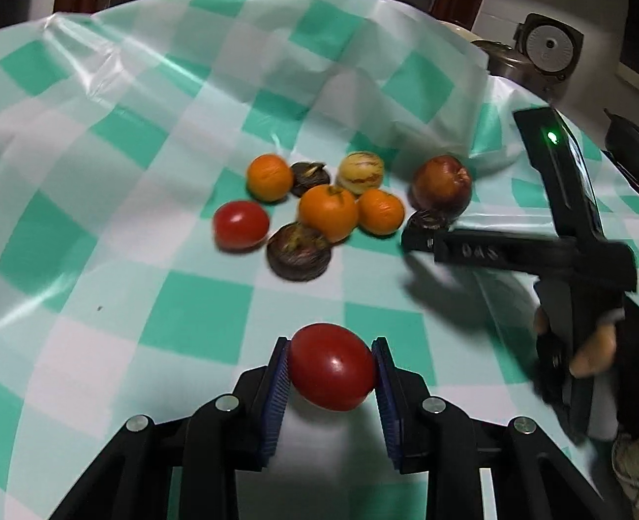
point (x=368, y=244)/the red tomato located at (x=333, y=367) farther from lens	point (x=368, y=244)
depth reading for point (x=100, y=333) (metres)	0.132
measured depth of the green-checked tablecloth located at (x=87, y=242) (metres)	0.152
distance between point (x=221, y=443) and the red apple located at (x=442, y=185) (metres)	0.278
